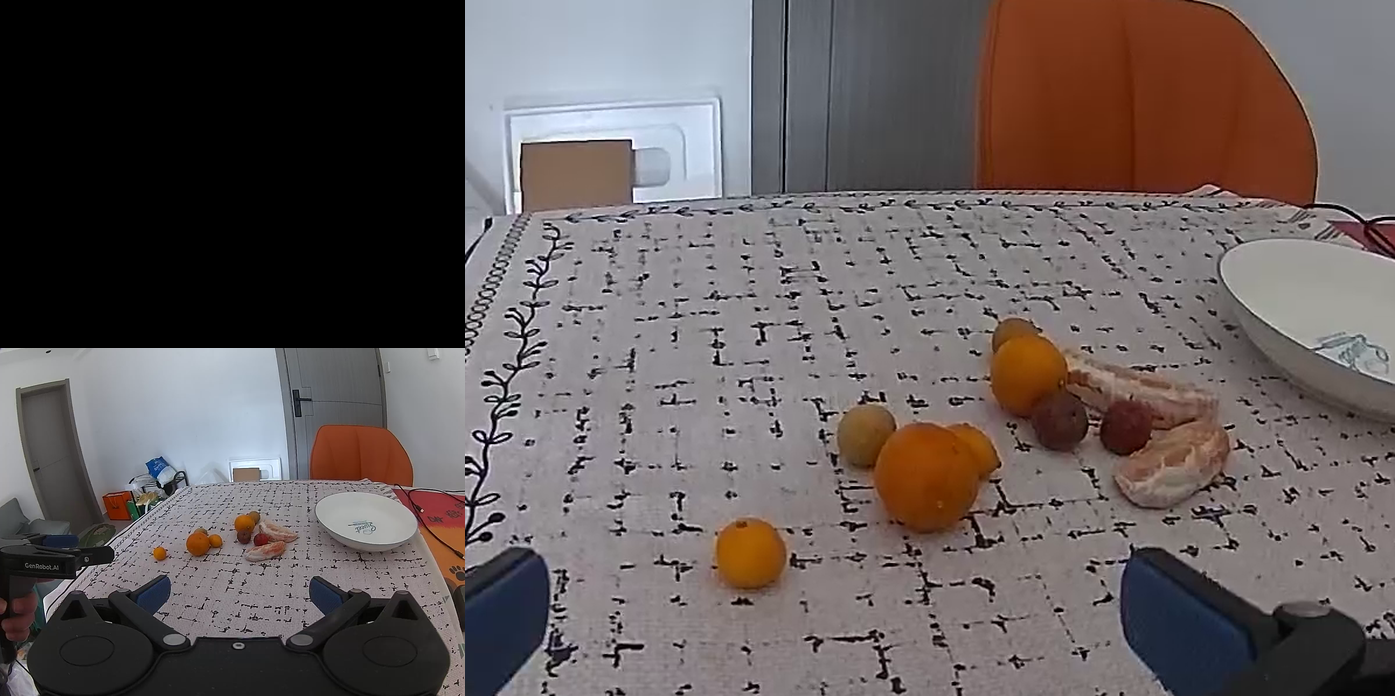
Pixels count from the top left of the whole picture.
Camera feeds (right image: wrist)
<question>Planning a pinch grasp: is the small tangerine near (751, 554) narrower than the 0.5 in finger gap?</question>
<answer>no</answer>
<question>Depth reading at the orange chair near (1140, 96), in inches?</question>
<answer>39.0</answer>
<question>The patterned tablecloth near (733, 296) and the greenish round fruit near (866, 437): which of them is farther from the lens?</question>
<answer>patterned tablecloth</answer>
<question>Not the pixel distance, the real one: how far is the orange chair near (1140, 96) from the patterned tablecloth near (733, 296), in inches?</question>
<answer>27.6</answer>
